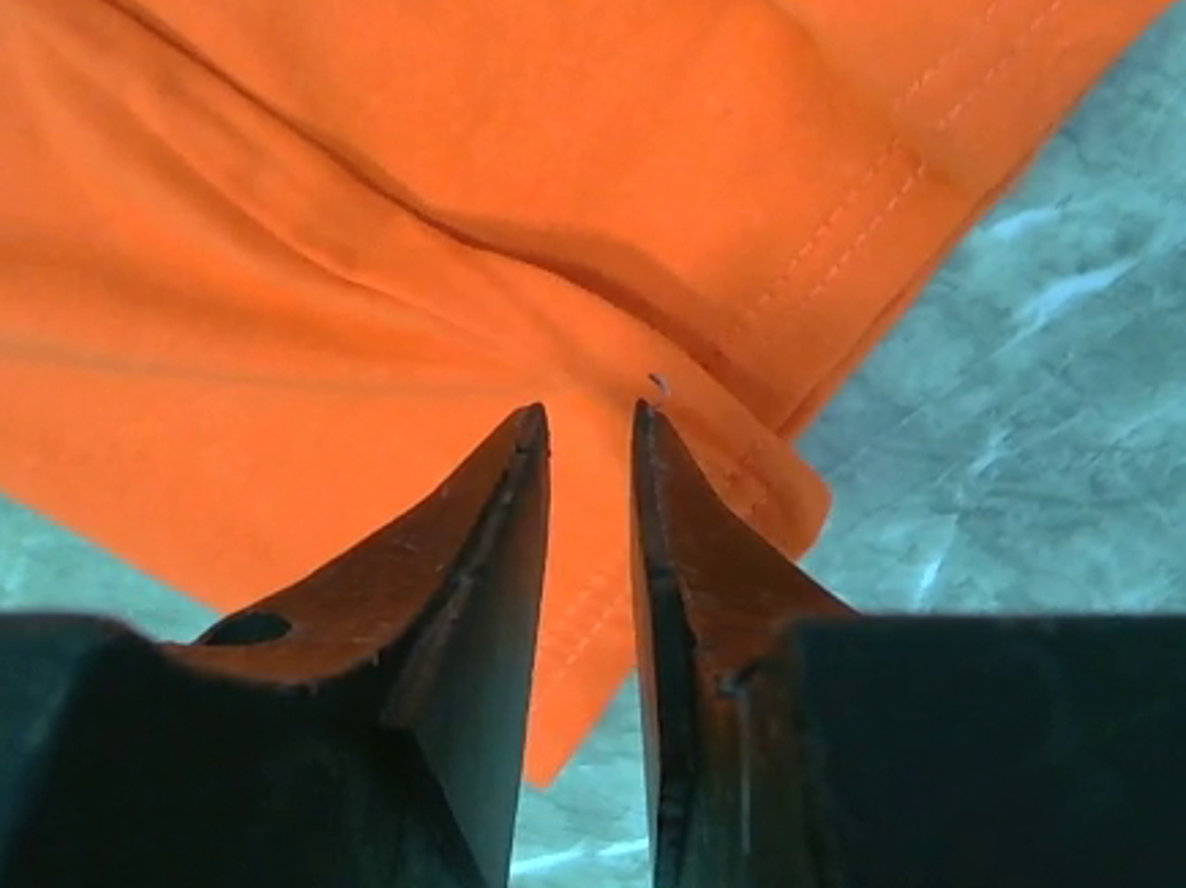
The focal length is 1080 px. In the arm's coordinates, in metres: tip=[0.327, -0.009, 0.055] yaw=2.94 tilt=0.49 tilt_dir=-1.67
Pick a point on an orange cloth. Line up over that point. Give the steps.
Orange cloth: at (284, 64)
Going straight down, the gripper lands at: (603, 346)
Error right in the image ~ -0.053 m
Error up in the image ~ 0.044 m
Image right, in the arm's axes = (cos(yaw), sin(yaw)) = (cos(2.94), sin(2.94)) = (-0.980, 0.200)
Image up, in the arm's axes = (-sin(yaw), cos(yaw)) = (-0.200, -0.980)
Move = error right * image right + error up * image up = -0.053 * (-0.980, 0.200) + 0.044 * (-0.200, -0.980) = (0.043, -0.054) m
Target = tip + move = (0.327, -0.009) + (0.043, -0.054) = (0.370, -0.063) m
Distance to move = sqrt(0.043**2 + (-0.054)**2) = 0.069 m
Lined up before the move (within 0.02 m)? 0.069 >= 0.02, so no
